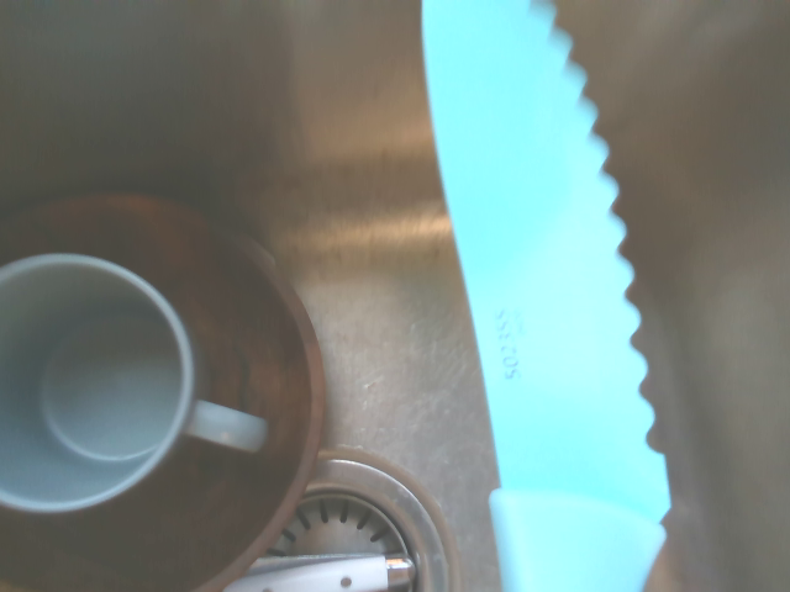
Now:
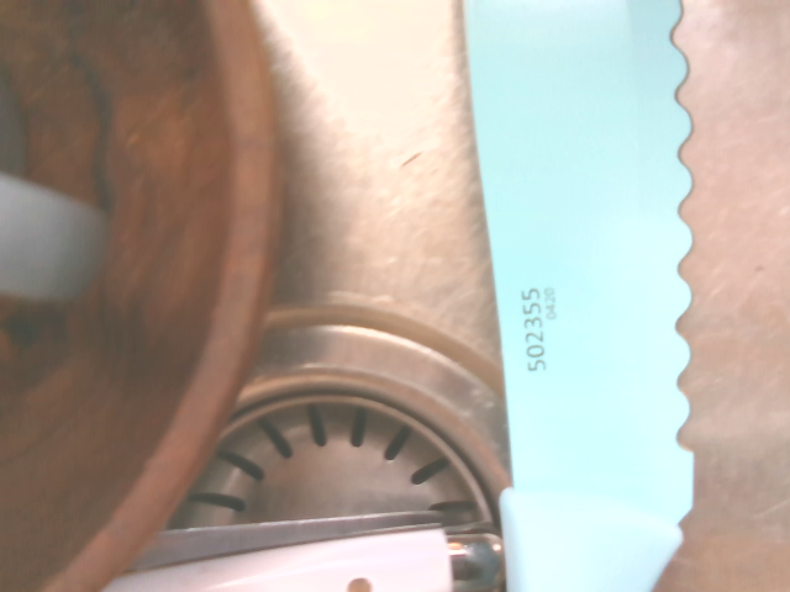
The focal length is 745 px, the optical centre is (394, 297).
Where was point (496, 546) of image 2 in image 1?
[410, 564]
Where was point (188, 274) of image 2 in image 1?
[281, 439]
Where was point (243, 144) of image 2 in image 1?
[314, 396]
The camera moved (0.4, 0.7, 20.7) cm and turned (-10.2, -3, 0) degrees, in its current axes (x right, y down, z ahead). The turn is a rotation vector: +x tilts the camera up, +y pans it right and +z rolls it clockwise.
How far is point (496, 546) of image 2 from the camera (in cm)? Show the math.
In image 1: (410, 564)
Lens distortion: small
Without the rotation = (410, 564) rotated by (10.2, 3, 0) degrees = (448, 422)
Shift in y = 422 - 546 = -124 px
Pixels from centre = 422 - 297 = 125 px
Depth = (focal length * move down - pixels from centre * move ahead) / shift = (745 * 0.7 - 125 * 20.7) / (-124) = (521.5 - 2587.5) / (-124) = -2066 / (-124) = 16.7 cm
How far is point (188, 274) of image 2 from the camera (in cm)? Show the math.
In image 1: (281, 439)
Lens distortion: small
Without the rotation = (281, 439) rotated by (10.2, 3, 0) degrees = (322, 304)
Shift in x = 322 - 188 = 134 px
Pixels from centre = 322 - 394 = -72 px
Depth = (focal length * move right - pixels from centre * move ahead) / shift = (745 * 0.4 - (-72) * 20.7) / 134 = (298 - (-1490.4)) / 134 = 1788.4 / 134 = 13.3 cm
